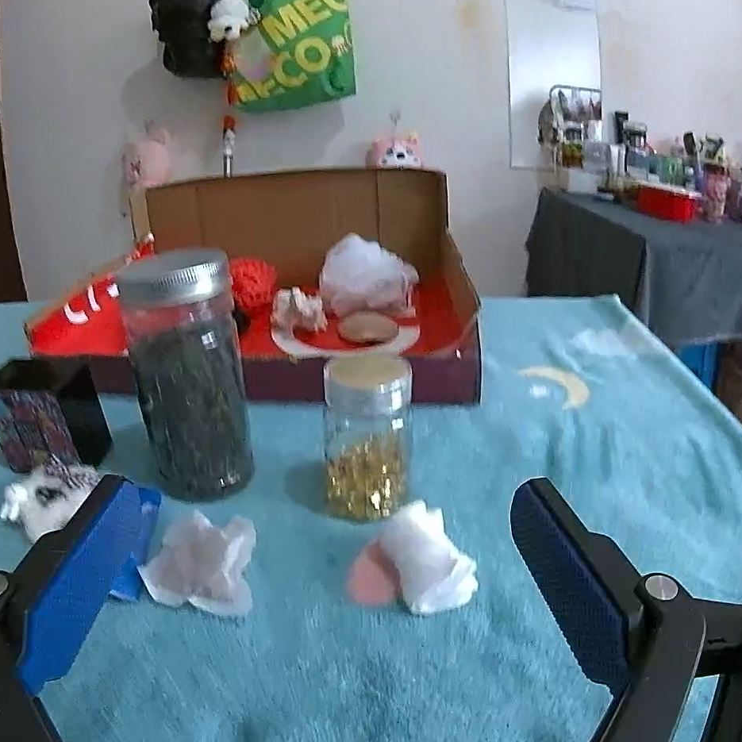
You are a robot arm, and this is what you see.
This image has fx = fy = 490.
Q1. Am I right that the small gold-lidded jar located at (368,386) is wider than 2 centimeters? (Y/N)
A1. Y

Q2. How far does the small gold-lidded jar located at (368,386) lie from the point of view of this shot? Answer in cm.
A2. From where the picture was taken, the small gold-lidded jar located at (368,386) is about 20.9 centimeters away.

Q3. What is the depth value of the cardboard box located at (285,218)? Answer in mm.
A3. The depth of the cardboard box located at (285,218) is 548 millimeters.

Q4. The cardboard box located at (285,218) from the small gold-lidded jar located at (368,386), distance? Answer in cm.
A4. The real-world distance between the cardboard box located at (285,218) and the small gold-lidded jar located at (368,386) is approximately 38.2 centimeters.

